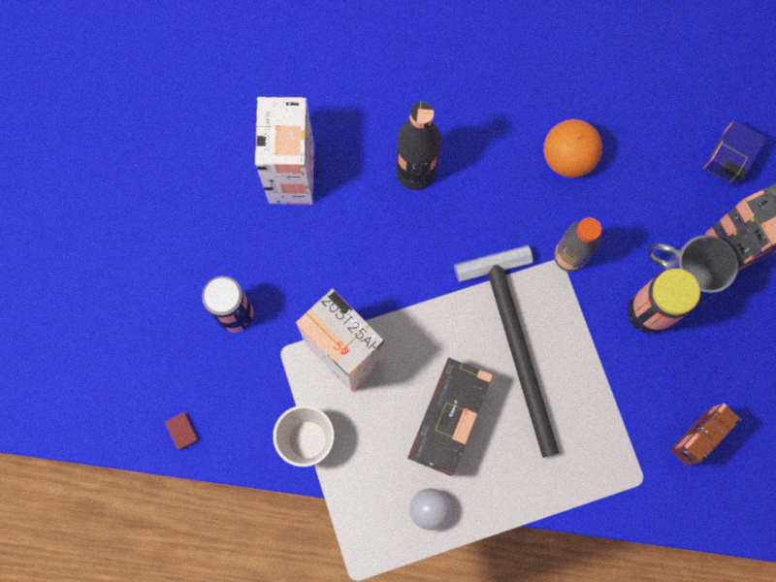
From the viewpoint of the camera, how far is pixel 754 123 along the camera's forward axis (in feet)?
5.17

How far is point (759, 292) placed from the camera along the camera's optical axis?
4.985 feet

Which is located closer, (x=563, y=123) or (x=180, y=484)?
(x=563, y=123)

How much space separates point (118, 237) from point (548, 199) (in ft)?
2.09

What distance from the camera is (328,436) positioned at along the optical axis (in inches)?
56.19

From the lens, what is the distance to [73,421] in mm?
1472

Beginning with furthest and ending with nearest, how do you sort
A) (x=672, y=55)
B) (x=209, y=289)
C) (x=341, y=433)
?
(x=672, y=55), (x=341, y=433), (x=209, y=289)

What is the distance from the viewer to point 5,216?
153.6 centimetres

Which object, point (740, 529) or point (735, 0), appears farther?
point (735, 0)

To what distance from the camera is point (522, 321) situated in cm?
150.6

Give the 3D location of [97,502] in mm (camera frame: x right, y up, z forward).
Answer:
(-567, -413, 2033)

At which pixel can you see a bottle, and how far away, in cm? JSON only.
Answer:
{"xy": [578, 244], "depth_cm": 140.9}

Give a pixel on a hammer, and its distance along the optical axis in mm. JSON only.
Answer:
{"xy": [514, 334], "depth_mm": 1476}

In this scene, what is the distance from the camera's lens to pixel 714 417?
1405 mm

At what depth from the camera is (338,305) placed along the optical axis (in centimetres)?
132.9

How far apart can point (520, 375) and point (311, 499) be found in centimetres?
72.0

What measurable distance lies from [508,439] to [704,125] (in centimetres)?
56.3

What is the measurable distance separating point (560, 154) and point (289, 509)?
0.93m

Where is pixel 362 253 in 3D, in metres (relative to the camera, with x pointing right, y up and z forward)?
(-0.038, 0.055, 1.528)
